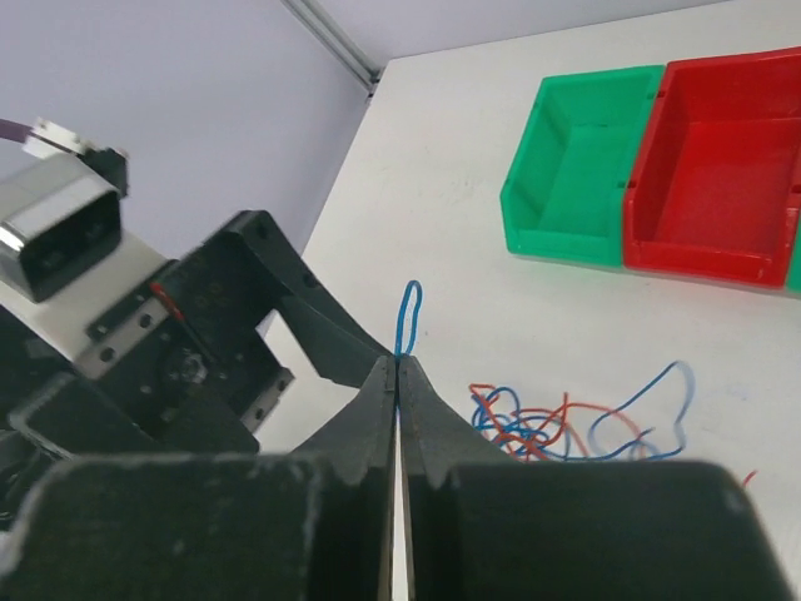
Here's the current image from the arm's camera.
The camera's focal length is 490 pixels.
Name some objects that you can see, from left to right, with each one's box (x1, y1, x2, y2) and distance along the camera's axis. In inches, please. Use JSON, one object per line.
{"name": "green plastic bin", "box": [501, 66, 665, 267], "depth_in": 21.3}
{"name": "red plastic bin", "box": [623, 48, 801, 287], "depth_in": 17.5}

